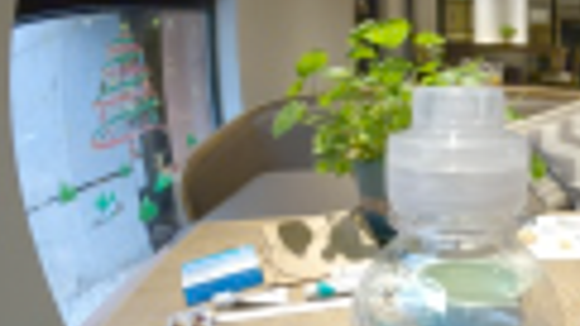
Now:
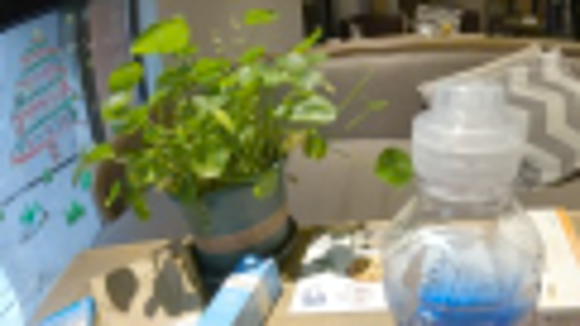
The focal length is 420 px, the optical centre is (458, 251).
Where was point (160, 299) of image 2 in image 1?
[338, 248]
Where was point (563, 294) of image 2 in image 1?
out of view
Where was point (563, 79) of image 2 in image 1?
out of view
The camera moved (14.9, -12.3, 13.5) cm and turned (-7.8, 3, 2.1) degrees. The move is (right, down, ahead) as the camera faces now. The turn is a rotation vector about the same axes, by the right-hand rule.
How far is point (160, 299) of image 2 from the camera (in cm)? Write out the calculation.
Match in image 1: (338, 248)
Lens distortion: too large to triangulate
Depth by eye ≈ 38.0 cm
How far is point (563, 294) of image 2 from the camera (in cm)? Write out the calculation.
Match in image 1: out of view, so can't triangulate
Depth by eye ≈ 33.8 cm
